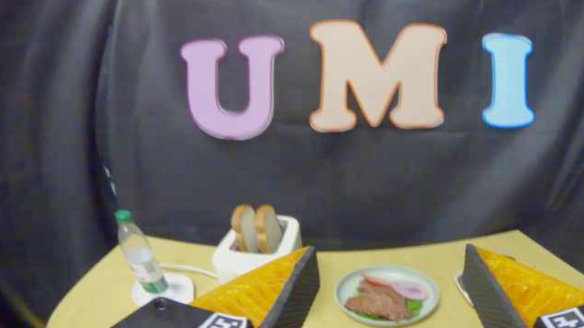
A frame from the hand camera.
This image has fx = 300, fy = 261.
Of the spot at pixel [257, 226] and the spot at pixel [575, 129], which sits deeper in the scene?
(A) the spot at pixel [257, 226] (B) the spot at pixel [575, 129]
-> B
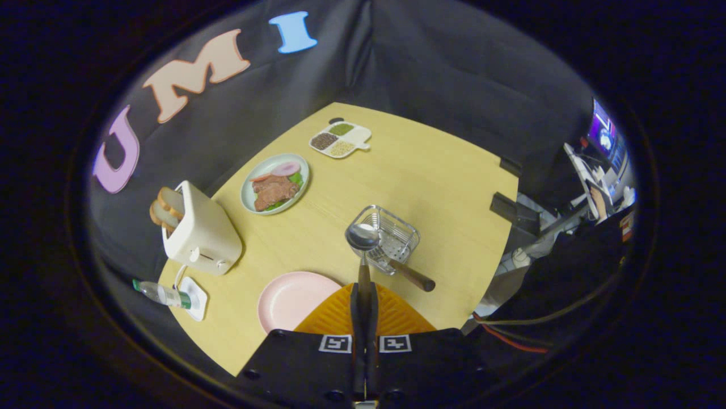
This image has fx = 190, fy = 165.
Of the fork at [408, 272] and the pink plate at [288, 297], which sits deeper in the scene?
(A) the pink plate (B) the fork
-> A
